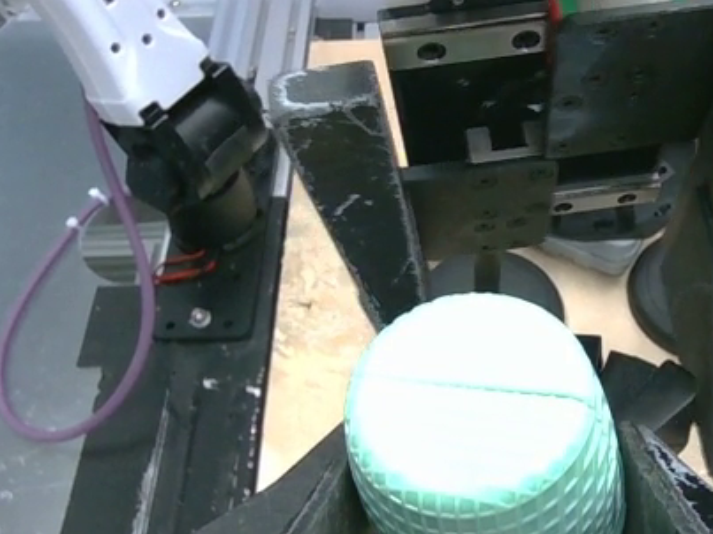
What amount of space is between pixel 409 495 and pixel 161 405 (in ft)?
1.509

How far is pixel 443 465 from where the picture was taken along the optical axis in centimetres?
10.4

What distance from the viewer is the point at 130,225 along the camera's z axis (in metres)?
0.570

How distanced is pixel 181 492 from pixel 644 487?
17.44 inches

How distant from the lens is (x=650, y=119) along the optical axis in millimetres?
161

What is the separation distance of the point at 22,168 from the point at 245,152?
0.789 feet

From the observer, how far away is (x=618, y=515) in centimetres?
11.4

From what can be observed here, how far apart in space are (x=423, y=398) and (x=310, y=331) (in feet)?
1.480

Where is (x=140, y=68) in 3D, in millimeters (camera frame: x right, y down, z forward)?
(-118, -112, 466)

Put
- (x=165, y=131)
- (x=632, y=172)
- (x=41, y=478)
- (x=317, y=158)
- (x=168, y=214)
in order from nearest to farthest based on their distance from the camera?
1. (x=317, y=158)
2. (x=632, y=172)
3. (x=165, y=131)
4. (x=41, y=478)
5. (x=168, y=214)

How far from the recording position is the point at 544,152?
17.4 centimetres

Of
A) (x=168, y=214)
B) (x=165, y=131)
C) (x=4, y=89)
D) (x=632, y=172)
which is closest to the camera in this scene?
(x=632, y=172)

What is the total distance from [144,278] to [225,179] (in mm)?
96

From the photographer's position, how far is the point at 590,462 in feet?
0.343

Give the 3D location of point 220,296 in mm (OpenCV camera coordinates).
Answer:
(-93, 21, 573)

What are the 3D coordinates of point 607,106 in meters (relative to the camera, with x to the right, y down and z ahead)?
(0.053, -0.034, 0.157)

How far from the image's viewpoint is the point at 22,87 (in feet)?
2.380

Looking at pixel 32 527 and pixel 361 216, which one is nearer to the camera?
pixel 361 216

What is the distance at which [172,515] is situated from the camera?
0.498 metres

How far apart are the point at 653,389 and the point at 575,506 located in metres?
0.096

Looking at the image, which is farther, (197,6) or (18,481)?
(197,6)

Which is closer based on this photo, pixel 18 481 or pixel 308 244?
pixel 18 481

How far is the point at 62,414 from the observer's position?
1.803 feet
